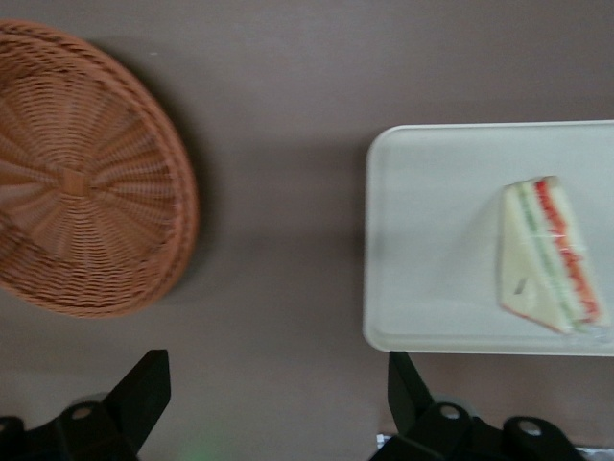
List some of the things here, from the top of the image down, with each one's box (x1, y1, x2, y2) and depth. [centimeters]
1. brown wicker basket: [0, 20, 198, 317], 40.4 cm
2. white tray: [364, 121, 614, 355], 38.3 cm

